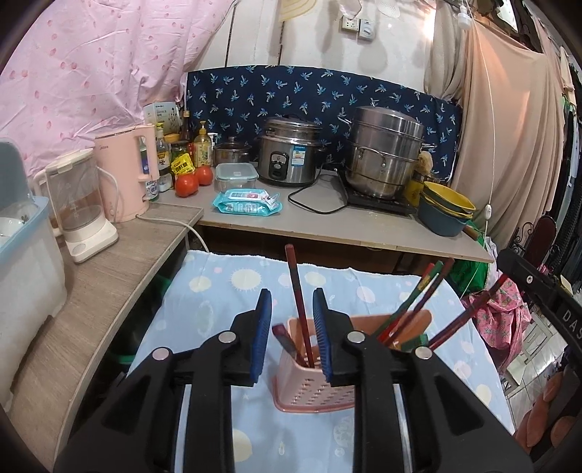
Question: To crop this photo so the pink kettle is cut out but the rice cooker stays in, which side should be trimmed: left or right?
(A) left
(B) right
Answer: A

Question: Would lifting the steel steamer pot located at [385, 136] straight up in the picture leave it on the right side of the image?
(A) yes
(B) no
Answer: A

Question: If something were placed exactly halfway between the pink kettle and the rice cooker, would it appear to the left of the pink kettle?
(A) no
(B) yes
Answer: A

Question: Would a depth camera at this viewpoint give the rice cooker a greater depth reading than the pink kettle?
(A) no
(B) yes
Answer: B

